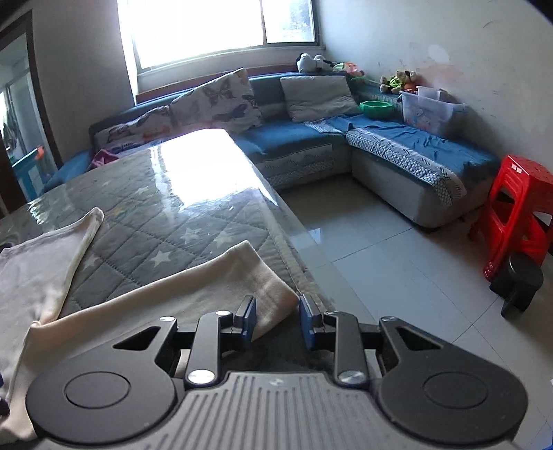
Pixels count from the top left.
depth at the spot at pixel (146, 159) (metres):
0.49
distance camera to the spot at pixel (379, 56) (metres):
1.70
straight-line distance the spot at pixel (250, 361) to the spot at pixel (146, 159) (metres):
0.50
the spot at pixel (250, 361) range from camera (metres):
0.14
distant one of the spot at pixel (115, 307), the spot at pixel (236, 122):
spot at pixel (236, 122)
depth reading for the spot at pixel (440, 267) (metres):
1.01
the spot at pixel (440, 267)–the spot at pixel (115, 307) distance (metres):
1.23
